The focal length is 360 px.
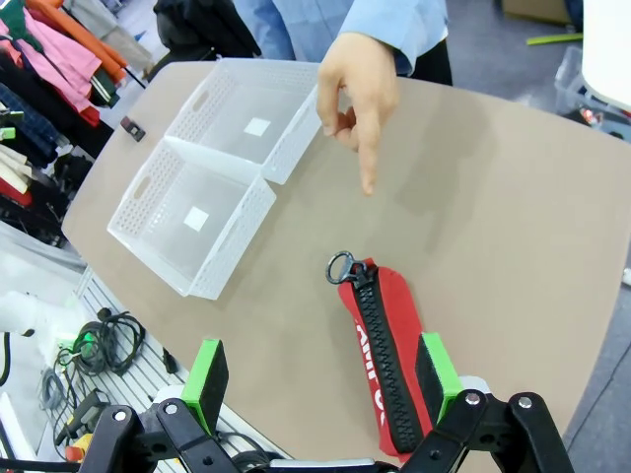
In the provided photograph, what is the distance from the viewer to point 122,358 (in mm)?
768

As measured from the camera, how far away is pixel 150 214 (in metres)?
0.677

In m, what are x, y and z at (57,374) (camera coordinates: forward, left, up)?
(0.807, 0.754, -0.385)

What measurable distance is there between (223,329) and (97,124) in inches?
69.65

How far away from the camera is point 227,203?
1.999ft

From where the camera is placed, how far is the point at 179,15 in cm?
190.7

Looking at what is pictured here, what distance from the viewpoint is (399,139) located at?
52.4 centimetres

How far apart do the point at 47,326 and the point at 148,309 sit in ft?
1.462

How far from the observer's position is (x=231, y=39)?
2.017 m

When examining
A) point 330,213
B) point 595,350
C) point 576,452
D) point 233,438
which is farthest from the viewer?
point 576,452

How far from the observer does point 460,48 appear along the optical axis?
66.95 inches

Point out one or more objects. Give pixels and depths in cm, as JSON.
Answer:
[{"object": "red pouch", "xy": [382, 344], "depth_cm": 32.7}]

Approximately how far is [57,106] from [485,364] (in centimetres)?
202.7

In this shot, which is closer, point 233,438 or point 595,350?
point 595,350

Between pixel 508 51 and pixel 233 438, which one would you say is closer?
pixel 233 438

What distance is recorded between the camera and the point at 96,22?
6.716ft

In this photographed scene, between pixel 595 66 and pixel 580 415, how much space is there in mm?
1177

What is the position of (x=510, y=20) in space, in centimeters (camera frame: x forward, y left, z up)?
(164.3, -118.0, 135.4)
